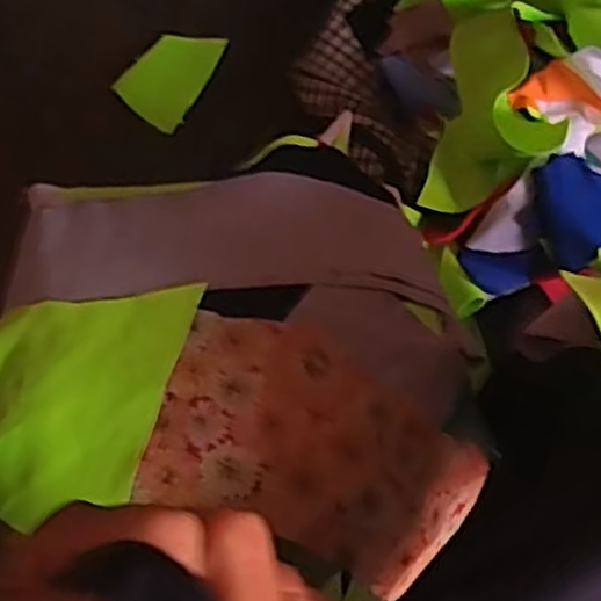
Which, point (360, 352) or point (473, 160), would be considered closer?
point (360, 352)

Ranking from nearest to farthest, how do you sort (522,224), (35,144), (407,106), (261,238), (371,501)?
1. (371,501)
2. (261,238)
3. (522,224)
4. (407,106)
5. (35,144)

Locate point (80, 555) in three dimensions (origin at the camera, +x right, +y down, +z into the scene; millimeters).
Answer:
(-56, 65, 223)

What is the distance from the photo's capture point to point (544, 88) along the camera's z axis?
87.3cm

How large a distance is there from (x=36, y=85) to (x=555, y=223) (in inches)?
26.30

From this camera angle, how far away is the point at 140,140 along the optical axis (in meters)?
1.072

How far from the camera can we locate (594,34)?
34.60 inches

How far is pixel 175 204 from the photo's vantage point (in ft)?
2.070

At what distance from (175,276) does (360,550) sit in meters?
0.228

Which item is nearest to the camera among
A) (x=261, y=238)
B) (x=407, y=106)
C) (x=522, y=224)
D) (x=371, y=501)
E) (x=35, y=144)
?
(x=371, y=501)

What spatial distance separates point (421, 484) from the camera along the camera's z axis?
0.573 metres

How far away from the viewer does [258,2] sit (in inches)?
43.18

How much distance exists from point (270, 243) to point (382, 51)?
41.1 cm

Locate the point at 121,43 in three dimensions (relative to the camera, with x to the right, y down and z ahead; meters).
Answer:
(-0.233, -0.334, 1.082)

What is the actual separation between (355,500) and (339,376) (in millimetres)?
78

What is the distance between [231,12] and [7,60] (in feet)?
0.964

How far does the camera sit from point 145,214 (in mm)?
631

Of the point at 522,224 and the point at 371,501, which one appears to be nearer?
the point at 371,501

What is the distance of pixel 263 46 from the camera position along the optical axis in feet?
3.650

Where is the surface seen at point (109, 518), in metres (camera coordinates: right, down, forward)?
(-0.050, 0.057, 0.228)

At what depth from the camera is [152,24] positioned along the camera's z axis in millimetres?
1088

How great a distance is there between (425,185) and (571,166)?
13.7cm

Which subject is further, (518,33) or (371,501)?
(518,33)
